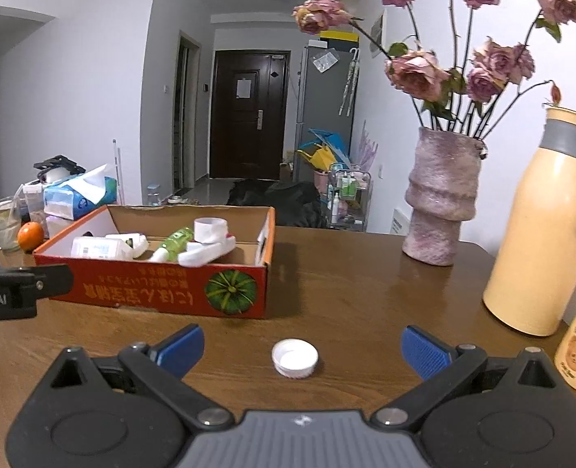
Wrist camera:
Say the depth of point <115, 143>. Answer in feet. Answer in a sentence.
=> The photo places point <115, 143> at a depth of 8 feet.
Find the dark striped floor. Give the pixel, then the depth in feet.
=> I can't answer that: there isn't a dark striped floor in the photo.
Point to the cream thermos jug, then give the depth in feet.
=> <542, 222>, 1 foot
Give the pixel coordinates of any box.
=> <156, 288>
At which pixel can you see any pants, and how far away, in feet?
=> The camera can't see the pants from here.
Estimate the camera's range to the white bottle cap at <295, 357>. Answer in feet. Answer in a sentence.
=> From the viewpoint of this photo, the white bottle cap at <295, 357> is 1 foot away.
